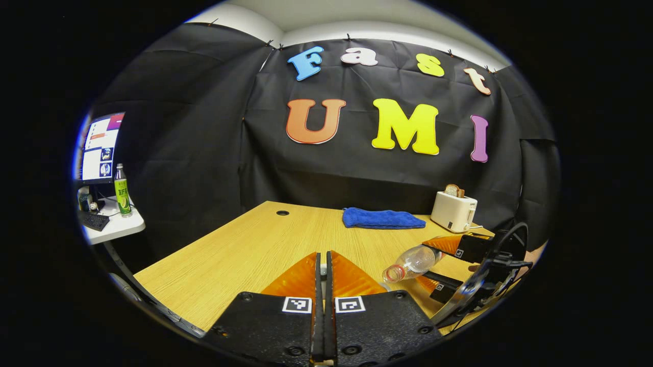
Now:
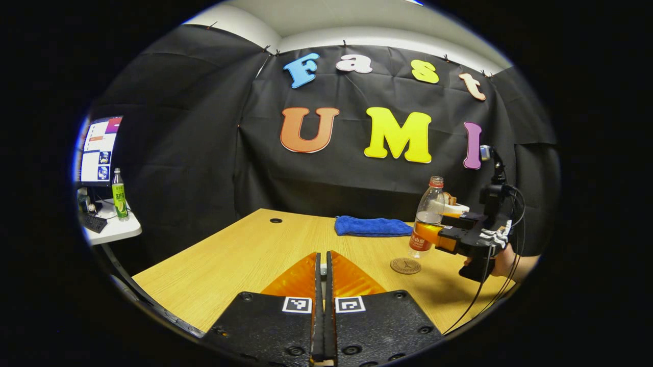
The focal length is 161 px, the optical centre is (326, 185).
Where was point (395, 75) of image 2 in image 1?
[400, 67]
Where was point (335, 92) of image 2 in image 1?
[341, 84]
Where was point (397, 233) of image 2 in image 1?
[406, 225]
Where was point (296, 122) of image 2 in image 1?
[302, 114]
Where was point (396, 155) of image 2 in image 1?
[403, 146]
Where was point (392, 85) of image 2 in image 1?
[398, 77]
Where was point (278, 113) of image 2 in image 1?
[284, 105]
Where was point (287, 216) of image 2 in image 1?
[294, 208]
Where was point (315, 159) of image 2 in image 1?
[322, 150]
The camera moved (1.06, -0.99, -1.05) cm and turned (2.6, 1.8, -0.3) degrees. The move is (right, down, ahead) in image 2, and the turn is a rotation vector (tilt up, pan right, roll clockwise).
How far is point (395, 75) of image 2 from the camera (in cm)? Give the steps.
Match in image 1: (400, 67)
Lens distortion: too large to triangulate
Depth ≈ 67.8 cm
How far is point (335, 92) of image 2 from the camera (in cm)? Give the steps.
Match in image 1: (341, 84)
Lens distortion: too large to triangulate
Depth ≈ 76.4 cm
